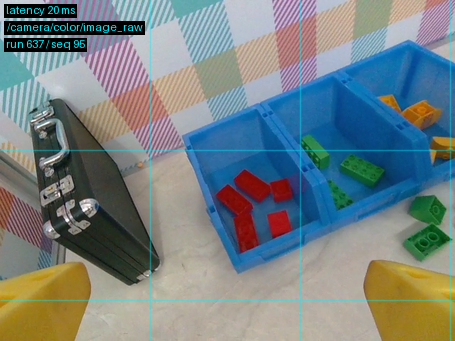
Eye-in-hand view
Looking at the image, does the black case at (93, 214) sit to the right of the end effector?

No.

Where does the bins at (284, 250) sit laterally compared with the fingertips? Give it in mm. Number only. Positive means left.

-90

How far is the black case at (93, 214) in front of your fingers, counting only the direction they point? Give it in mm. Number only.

196

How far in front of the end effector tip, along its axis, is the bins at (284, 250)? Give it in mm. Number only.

250

